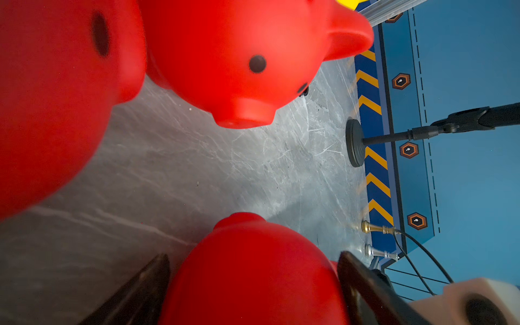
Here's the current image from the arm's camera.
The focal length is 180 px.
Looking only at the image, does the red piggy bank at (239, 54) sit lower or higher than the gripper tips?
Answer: higher
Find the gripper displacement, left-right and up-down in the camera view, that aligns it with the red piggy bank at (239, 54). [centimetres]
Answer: left 0.6, then up 9.0
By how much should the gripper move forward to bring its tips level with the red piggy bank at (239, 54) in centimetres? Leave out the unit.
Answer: 2.0
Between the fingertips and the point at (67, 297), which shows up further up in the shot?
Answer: the fingertips
